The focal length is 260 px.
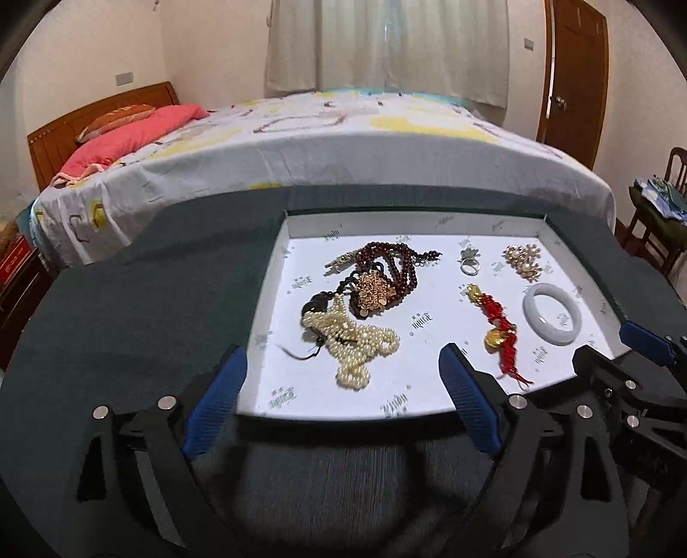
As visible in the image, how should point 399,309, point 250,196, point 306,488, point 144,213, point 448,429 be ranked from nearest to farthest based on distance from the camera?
1. point 306,488
2. point 448,429
3. point 399,309
4. point 250,196
5. point 144,213

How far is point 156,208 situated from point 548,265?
720 mm

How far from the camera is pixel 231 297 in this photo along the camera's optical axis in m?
0.227

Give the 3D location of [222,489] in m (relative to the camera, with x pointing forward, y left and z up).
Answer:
(0.107, 0.073, -0.126)

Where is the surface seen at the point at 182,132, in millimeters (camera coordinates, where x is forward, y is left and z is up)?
(793, 644, 576)

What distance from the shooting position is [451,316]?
0.659 feet

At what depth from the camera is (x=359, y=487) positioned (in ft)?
0.373

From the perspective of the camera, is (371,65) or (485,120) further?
(485,120)

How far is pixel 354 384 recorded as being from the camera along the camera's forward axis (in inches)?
6.34

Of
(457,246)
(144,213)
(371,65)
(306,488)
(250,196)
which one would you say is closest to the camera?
(306,488)

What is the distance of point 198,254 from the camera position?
0.933ft

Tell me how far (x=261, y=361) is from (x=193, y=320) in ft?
0.283

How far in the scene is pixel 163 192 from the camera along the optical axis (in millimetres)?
465

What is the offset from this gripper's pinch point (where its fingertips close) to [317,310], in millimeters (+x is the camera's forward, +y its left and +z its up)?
(69, 20, 10)

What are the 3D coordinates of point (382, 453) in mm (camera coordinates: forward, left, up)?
(129, -23, -103)

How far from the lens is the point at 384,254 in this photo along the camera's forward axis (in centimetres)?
25.4

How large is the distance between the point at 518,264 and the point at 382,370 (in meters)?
0.188

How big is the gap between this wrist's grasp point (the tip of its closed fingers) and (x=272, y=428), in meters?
0.074

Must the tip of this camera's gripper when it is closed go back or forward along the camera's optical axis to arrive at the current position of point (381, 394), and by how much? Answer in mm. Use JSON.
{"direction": "forward", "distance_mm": 26}

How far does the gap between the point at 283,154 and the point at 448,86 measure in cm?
153.6

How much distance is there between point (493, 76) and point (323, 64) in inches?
45.09

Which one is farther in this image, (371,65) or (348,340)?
(371,65)

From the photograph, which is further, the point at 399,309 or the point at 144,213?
the point at 144,213

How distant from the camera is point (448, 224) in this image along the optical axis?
0.909ft

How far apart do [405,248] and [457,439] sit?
0.177m

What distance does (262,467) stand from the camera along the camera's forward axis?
12.2 cm

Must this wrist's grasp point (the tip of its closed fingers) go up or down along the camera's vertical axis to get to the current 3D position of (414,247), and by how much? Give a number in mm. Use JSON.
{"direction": "up", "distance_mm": 66}
